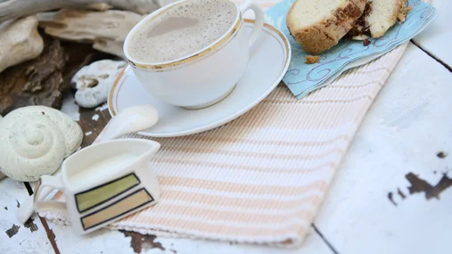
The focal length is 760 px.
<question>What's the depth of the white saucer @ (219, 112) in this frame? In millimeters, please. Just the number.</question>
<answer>590</answer>
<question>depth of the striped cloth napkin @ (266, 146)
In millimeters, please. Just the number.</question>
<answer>569</answer>
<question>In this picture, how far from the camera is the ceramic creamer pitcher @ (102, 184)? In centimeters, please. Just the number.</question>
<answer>52.7</answer>
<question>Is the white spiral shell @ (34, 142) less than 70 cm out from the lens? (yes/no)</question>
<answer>Yes</answer>
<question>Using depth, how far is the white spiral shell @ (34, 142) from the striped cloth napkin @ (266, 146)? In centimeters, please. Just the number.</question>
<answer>18.1</answer>
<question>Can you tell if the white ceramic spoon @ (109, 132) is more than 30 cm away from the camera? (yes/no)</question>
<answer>Yes</answer>
